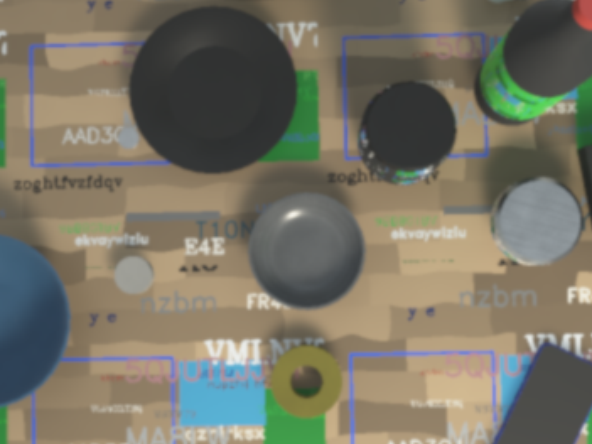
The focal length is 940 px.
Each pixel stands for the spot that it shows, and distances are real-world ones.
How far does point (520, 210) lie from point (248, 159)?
10.60 inches

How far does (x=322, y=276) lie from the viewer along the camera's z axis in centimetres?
93.8

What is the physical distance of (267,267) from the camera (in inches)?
36.78

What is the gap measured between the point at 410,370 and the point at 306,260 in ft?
0.495

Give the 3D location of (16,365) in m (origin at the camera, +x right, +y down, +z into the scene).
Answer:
(-0.280, 0.143, 0.936)

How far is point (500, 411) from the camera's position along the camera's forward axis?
3.051 feet

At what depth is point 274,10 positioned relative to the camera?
0.958 meters

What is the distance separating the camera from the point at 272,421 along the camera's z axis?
93.5cm

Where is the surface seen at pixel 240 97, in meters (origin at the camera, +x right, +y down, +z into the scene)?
(-0.056, -0.126, 0.950)

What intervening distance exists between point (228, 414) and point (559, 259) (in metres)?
0.358

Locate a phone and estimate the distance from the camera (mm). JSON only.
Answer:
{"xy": [543, 422], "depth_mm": 920}

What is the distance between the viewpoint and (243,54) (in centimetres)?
95.2

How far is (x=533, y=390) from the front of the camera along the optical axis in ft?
3.025

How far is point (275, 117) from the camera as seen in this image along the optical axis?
36.96 inches

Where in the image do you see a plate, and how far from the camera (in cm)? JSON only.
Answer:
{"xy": [213, 90], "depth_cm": 95.1}

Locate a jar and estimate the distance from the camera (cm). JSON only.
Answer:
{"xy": [407, 132], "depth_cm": 84.3}
